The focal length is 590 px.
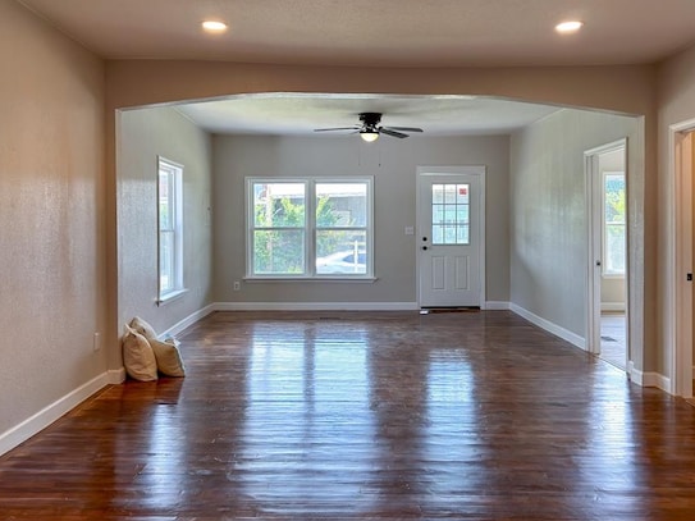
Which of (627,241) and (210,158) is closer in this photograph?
(627,241)

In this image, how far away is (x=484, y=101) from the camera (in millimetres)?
6175

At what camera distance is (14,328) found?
3256mm

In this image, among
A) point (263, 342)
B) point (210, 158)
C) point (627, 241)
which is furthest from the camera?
point (210, 158)

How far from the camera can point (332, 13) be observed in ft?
11.3

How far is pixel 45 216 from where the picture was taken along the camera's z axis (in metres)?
3.59

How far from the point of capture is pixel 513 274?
8581 mm

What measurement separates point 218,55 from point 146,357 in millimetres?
2418

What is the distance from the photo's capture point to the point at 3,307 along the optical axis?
10.3 feet

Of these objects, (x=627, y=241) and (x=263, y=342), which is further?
(x=263, y=342)

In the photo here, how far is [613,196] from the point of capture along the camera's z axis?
29.5 ft

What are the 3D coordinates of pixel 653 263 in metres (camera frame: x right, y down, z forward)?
(2.37, 0.02, 4.57)

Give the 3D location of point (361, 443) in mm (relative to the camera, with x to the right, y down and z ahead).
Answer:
(80, 1038, 3334)

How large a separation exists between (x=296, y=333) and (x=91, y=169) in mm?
3224

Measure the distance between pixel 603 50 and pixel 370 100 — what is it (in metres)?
2.42

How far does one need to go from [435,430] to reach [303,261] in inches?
217

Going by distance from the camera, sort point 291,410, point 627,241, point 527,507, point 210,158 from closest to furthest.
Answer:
point 527,507
point 291,410
point 627,241
point 210,158

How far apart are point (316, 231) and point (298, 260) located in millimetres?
519

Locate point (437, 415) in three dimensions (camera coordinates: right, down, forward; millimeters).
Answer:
(586, 1012, 3841)

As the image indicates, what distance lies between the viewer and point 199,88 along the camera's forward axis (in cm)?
444

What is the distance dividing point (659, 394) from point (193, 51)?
13.8 ft

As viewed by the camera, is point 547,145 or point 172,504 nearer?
point 172,504

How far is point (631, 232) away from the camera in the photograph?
4.77 metres
